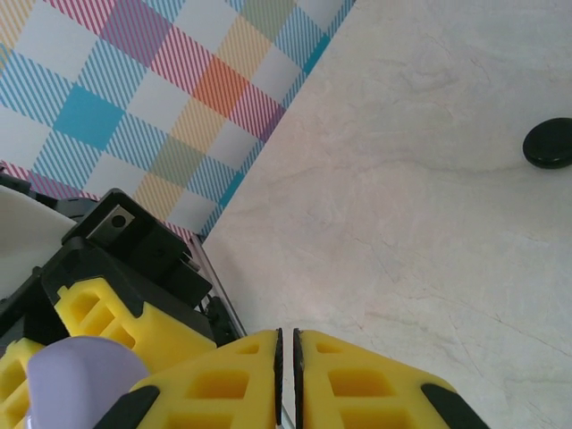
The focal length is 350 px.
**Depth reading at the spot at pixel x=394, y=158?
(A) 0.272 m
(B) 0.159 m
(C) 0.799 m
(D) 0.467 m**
(D) 0.467 m

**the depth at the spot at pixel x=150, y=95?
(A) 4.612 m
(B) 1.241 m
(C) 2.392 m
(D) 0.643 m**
(D) 0.643 m

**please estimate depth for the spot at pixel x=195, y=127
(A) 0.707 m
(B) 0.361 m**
(A) 0.707 m

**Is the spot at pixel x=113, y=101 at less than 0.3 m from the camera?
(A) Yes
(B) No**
(B) No

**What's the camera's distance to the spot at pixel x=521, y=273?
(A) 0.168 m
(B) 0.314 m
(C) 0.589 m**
(B) 0.314 m

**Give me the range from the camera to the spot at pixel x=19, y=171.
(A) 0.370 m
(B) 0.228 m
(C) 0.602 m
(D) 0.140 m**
(C) 0.602 m

